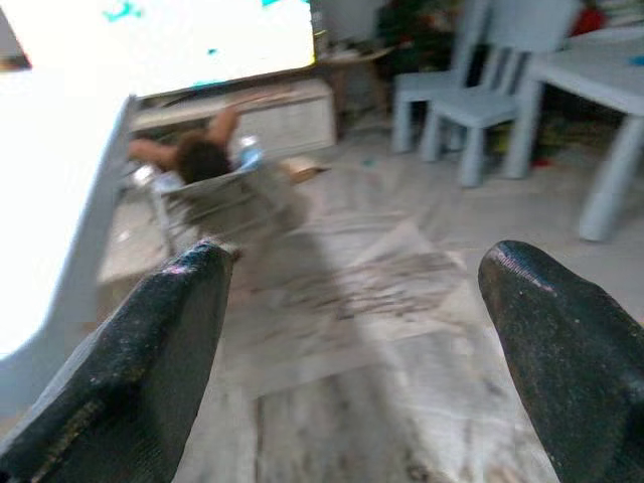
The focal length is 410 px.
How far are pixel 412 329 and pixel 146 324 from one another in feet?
3.51

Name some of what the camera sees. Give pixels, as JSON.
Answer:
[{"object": "person", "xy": [201, 156]}]

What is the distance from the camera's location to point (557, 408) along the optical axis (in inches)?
2.80

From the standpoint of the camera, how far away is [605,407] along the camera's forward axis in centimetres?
6.0

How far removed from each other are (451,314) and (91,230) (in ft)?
3.16

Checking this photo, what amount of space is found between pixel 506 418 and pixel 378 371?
0.960ft

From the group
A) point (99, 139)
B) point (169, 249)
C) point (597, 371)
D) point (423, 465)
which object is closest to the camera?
point (597, 371)

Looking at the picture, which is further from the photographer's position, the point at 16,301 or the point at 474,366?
the point at 474,366

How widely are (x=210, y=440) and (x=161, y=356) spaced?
0.97m

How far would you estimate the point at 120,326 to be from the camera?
0.06m

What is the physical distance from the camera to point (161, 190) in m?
1.15

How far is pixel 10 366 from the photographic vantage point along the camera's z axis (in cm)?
21.9

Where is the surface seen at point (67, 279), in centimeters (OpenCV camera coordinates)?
(-17.2, 2.6, 27.5)

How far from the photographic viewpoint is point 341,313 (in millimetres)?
1140

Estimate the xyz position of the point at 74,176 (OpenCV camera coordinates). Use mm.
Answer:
(-246, -64, 404)

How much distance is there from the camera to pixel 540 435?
0.08 m

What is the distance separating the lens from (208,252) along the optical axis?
90 millimetres

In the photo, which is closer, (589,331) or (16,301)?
(589,331)
